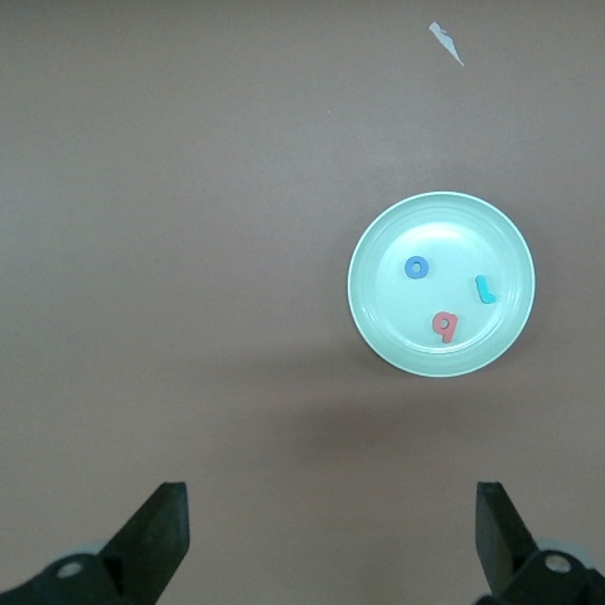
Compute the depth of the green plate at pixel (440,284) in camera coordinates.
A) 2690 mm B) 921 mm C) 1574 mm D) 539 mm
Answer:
D
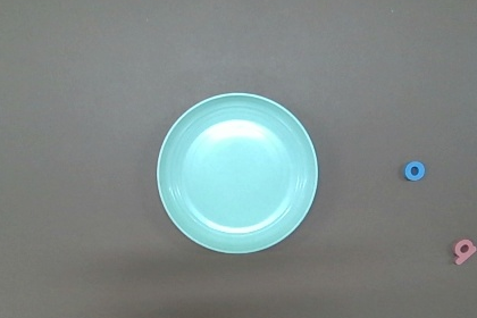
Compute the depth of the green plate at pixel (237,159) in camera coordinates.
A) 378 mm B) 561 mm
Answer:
B
